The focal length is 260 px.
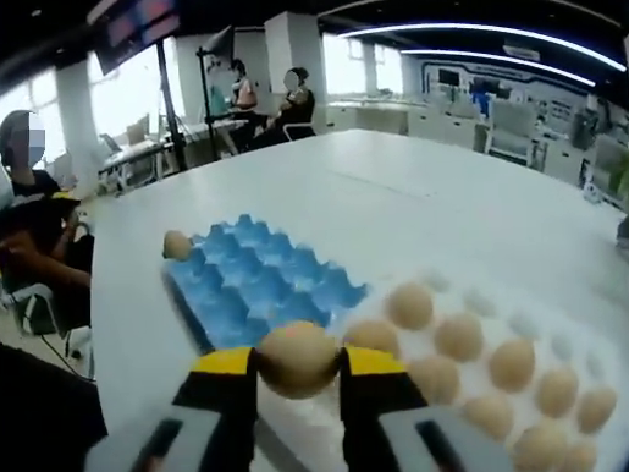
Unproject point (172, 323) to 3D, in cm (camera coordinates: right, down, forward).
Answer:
(-15.5, 9.8, 24.1)

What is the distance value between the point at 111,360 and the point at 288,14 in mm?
4806

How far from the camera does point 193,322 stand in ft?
0.80

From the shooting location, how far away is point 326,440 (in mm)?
119

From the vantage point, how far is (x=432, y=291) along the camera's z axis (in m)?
0.22

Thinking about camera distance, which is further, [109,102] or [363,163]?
[109,102]

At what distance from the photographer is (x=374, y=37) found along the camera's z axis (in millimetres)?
5202

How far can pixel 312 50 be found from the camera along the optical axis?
3.73m

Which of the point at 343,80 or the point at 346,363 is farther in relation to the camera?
the point at 343,80

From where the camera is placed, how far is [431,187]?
0.52 m

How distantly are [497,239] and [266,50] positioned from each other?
17.868 ft

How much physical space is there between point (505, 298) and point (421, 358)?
12.4 cm

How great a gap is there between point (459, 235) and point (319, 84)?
186.44 inches

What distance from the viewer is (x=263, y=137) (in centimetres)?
234.3

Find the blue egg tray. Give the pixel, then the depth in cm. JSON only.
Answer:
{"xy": [252, 280], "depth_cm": 25.2}

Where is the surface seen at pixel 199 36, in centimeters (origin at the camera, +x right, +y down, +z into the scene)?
(-204.1, -365.7, 327.4)

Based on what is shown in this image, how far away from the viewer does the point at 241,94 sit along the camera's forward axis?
2.41 m

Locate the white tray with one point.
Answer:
[589,355]

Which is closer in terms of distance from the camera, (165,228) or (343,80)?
(165,228)
